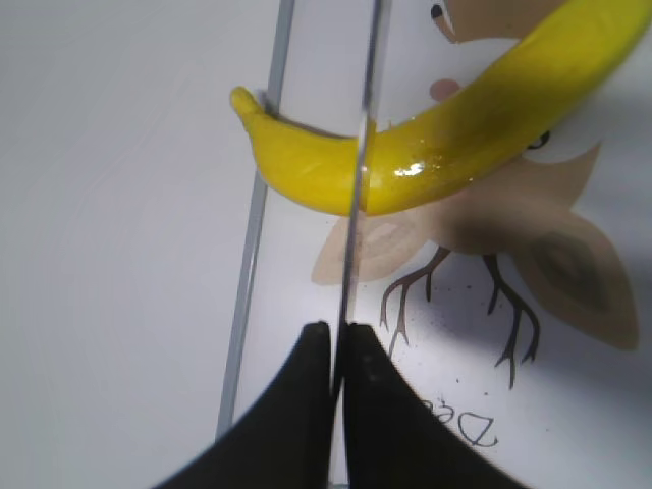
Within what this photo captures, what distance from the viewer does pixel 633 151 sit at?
20.3 cm

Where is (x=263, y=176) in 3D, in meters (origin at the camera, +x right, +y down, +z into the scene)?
(-0.030, -0.025, 0.231)

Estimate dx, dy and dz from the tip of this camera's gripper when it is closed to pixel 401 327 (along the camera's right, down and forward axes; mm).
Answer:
(32, 13, 113)

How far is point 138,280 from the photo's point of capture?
28.5 centimetres

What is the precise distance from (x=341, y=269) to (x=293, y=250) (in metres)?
0.027

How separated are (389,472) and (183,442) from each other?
0.241 metres

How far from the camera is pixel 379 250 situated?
0.235 metres

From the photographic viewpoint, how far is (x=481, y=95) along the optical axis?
19.1 cm

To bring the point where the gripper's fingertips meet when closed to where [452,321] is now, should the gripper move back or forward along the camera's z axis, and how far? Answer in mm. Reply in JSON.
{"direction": "forward", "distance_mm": 105}

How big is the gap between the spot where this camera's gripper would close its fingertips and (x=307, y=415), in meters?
0.041

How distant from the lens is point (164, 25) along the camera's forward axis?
10.88 inches

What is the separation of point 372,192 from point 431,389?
0.096m

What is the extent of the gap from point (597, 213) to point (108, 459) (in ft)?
0.950

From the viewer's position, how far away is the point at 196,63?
271 millimetres

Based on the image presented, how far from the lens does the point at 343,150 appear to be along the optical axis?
21.1 cm

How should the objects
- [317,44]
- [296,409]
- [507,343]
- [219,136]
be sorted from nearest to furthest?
[296,409] < [507,343] < [317,44] < [219,136]

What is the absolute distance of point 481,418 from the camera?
0.223 m

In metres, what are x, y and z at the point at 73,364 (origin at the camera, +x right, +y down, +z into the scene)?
(-0.151, 0.080, 0.299)

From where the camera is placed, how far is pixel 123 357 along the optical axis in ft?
0.946

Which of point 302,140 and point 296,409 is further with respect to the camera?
point 302,140

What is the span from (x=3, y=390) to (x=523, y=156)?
1.092 feet

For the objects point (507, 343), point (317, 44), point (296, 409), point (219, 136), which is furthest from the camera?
point (219, 136)

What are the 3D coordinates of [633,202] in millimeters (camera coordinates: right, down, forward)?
(123, -11, 203)

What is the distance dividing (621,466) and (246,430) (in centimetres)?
19.9

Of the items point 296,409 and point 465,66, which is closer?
point 296,409

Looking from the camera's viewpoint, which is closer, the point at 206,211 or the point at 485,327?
the point at 485,327

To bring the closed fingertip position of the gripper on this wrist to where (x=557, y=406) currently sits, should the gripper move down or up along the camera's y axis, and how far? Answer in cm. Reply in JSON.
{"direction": "down", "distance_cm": 4.3}
